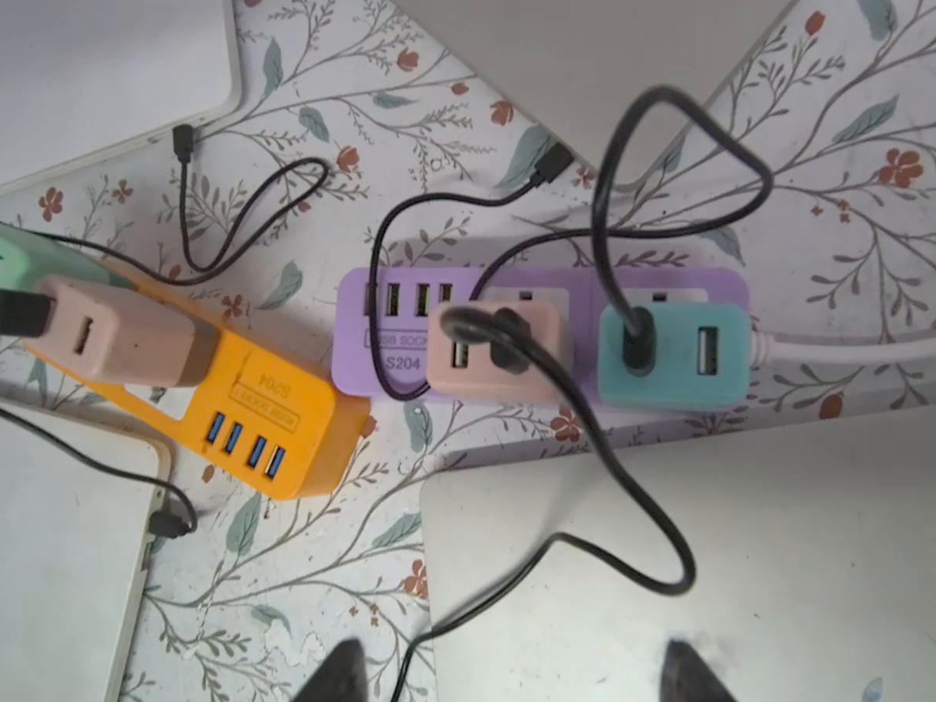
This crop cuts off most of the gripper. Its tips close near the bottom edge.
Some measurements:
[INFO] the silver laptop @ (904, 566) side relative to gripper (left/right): Right.
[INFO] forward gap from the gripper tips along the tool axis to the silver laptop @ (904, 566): 2.9 in.
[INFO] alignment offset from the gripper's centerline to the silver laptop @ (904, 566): 5.4 in to the right and 1.9 in down.
